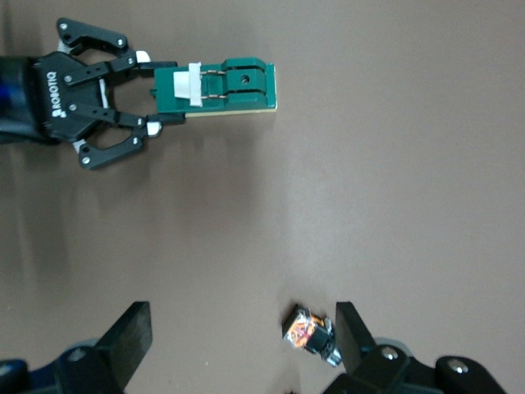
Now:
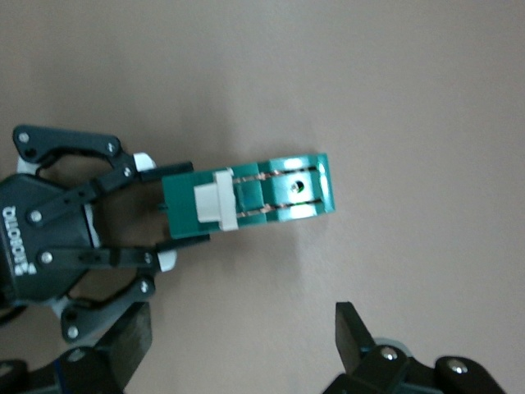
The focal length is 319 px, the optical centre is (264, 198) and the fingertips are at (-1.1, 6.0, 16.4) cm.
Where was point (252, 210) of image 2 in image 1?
[214, 96]
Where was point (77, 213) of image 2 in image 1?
[94, 83]
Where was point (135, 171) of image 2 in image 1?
[136, 62]
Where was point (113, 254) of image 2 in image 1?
[116, 114]
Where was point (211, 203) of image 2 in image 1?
[184, 84]
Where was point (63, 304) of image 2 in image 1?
[81, 142]
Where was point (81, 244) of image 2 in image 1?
[95, 103]
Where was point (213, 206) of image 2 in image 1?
[185, 87]
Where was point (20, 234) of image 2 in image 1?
[58, 90]
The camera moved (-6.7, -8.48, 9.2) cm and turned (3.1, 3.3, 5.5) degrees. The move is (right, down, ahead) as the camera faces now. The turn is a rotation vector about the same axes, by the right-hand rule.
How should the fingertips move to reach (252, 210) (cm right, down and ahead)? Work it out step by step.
Same point in image 1: (214, 96)
Lens distortion: small
With the camera's turn undone = (214, 96) rotated by (-3.1, -3.3, -5.5) degrees = (187, 120)
Disparity in y = 120 − 210 = -90 px
Pixels from centre = 120 − 198 = -78 px
Depth = (focal length × move down − pixels from centre × move ahead) ÷ disparity = (319 × (-8.48) − (-78) × 9.2) ÷ (-90) = (-2705.12 − (-717.6)) ÷ (-90) = -1987.52 ÷ (-90) = 22.1 cm
Right of the camera = (x − centre x) × depth ÷ focal length = (252 − 264) × 22.1 ÷ 319 = -0.8 cm
Down from the camera = (y − centre y) × depth ÷ focal length = (210 − 198) × 22.1 ÷ 319 = 0.8 cm
From the fingertips = (right, down, depth) − fingertips = (-0.8, 0.8, 22.1) − (-1.1, 6.0, 16.4) = (0.3, -5.2, 5.7) cm
Between the fingers? no
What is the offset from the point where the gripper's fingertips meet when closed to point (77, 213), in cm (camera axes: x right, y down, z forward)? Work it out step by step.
Same point in image 1: (94, 83)
Lens distortion: small
With the camera's turn undone = (94, 83) rotated by (-3.1, -3.3, -5.5) degrees = (63, 116)
Disparity in y = 116 − 213 = -97 px
Pixels from centre = 116 − 198 = -82 px
Depth = (focal length × move down − pixels from centre × move ahead) ÷ disparity = (319 × (-8.48) − (-82) × 9.2) ÷ (-97) = (-2705.12 − (-754.4)) ÷ (-97) = -1950.72 ÷ (-97) = 20.1 cm
Right of the camera ≈ -11.9 cm
Down from the camera ≈ 0.9 cm
From the fingertips = (right, down, depth) − fingertips = (-11.9, 0.9, 20.1) − (-1.1, 6.0, 16.4) = (-10.8, -5.1, 3.7) cm
Between the fingers? no
